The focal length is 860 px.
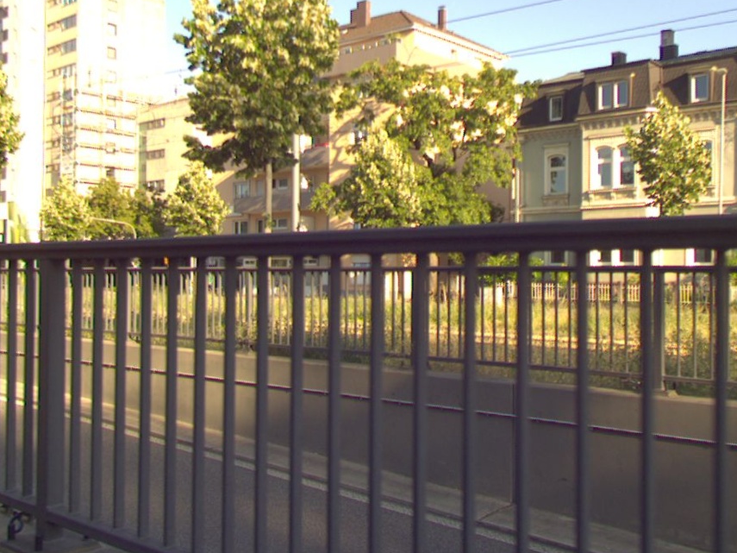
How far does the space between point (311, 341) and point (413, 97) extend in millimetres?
36920

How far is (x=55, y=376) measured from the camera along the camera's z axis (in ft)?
40.7

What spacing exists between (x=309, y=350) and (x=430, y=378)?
5.95 feet

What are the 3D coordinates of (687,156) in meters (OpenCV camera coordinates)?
(8.19, -2.99, 22.20)

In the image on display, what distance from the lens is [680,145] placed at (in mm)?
21941

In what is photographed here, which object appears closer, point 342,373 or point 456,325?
point 342,373

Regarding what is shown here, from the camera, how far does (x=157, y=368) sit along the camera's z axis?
10797 mm

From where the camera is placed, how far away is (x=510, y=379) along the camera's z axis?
25.6ft

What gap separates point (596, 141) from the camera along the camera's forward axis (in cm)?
4339

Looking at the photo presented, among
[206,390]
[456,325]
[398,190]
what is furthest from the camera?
[398,190]

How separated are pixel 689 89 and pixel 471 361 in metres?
37.6

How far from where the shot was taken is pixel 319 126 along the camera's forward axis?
12008mm

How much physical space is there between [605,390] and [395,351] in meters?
3.23

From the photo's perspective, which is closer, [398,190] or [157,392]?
[157,392]

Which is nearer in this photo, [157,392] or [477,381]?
[477,381]

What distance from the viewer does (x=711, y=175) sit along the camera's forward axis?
21.9m

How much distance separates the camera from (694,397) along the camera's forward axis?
6751 millimetres

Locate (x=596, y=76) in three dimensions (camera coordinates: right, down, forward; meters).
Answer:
(11.56, -9.88, 43.63)

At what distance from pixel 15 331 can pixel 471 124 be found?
3344cm

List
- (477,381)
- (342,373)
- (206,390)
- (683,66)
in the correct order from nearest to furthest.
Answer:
(477,381)
(342,373)
(206,390)
(683,66)

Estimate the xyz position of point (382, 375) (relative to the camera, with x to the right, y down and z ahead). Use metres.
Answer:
(0.13, 0.95, 8.52)

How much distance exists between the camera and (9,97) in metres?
19.6

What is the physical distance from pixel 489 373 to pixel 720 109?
119 ft
